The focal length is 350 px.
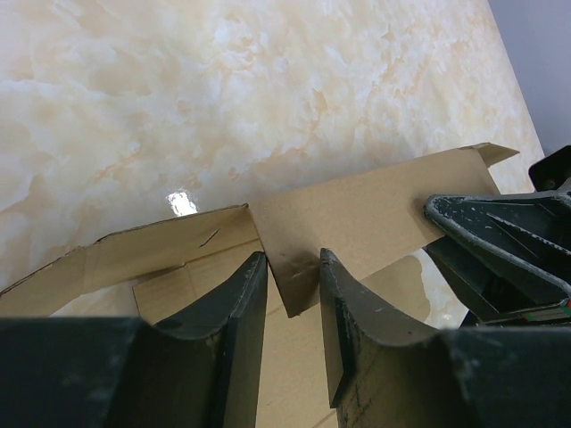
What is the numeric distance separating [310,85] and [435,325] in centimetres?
26.0

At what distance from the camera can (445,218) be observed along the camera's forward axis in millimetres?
185

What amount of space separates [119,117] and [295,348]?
0.619ft

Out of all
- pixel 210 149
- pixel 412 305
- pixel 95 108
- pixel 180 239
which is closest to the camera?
pixel 180 239

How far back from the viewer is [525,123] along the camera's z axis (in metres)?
0.551

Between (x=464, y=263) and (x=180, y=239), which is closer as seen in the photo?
(x=180, y=239)

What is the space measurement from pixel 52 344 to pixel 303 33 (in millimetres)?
307

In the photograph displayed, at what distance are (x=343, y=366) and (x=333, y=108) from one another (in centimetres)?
26.0

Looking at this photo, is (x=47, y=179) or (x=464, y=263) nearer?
(x=47, y=179)

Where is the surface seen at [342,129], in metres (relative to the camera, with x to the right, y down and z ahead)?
(0.045, -0.074, 0.303)

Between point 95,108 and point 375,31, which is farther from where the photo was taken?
point 375,31

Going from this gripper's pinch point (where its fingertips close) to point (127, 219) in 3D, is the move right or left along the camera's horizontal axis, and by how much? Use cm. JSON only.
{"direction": "left", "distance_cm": 9.2}

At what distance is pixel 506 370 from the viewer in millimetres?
31

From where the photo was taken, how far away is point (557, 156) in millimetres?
260

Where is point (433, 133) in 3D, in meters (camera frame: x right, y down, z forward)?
(0.160, -0.091, 0.388)

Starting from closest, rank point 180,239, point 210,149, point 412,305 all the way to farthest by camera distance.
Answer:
point 180,239, point 210,149, point 412,305

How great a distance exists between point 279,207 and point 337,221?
30 mm

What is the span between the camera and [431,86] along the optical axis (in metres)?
0.397

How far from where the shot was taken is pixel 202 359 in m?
0.048

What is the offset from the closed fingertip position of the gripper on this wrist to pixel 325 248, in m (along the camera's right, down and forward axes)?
(0.014, -0.005, 0.001)

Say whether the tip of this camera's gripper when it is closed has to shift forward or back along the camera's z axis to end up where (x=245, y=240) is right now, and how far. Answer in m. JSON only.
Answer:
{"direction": "forward", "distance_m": 0.076}

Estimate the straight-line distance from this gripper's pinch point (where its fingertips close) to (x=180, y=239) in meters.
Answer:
0.057

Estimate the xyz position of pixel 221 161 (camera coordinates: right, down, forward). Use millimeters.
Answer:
(-45, -35, 232)

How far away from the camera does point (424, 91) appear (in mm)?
387

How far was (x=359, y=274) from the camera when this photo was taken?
15.9 cm

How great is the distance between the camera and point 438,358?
34mm

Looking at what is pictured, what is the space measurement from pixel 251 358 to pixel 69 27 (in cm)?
20.2
